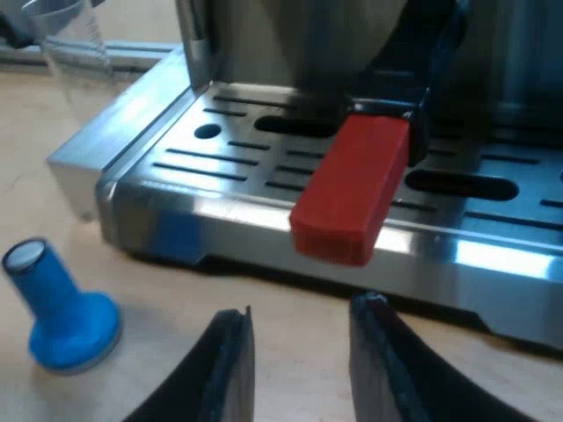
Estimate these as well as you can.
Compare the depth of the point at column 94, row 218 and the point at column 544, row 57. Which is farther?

The point at column 94, row 218

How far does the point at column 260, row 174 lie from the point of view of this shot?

Approximately 12.3 inches

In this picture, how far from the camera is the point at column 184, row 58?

Approximately 18.0 inches

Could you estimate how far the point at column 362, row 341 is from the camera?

Approximately 4.1 inches

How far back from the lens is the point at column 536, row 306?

Approximately 9.5 inches

